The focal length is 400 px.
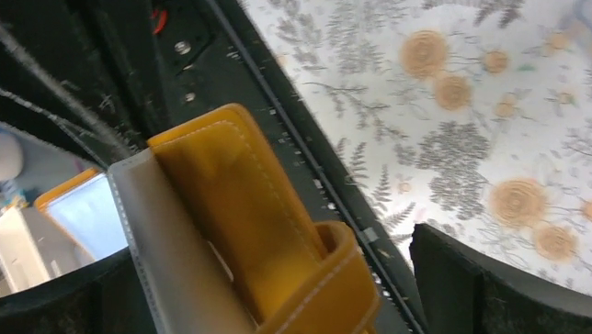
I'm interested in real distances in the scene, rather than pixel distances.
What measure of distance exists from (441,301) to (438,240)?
1.8 cm

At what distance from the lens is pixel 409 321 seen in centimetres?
37.7

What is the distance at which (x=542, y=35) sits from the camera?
11.86 inches

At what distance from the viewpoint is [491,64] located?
1.047 ft

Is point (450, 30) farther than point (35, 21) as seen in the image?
Yes

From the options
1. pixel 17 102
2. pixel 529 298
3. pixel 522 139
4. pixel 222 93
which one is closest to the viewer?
pixel 529 298

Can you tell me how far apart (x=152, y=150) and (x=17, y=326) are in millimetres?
72

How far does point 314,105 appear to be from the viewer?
0.392 meters

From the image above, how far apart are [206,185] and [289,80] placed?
0.299 metres

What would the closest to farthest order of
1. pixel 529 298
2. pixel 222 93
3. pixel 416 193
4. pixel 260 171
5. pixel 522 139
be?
pixel 529 298
pixel 260 171
pixel 522 139
pixel 416 193
pixel 222 93

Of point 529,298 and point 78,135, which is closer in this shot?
point 529,298

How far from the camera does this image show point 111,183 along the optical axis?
115 millimetres

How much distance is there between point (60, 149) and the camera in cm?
14.5

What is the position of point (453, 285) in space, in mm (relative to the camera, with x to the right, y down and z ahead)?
(42, 32, 105)

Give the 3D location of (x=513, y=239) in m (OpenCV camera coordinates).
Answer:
(0.181, 0.060, 0.326)

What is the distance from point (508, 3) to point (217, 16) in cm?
27.8

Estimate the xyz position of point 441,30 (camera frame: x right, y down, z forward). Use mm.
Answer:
(121, -113, 333)

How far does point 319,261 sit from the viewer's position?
0.106 m

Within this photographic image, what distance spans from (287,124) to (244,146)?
31.1cm

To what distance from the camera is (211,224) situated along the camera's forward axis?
12.4 centimetres

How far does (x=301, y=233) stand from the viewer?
0.346ft

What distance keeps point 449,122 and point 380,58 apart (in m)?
0.083
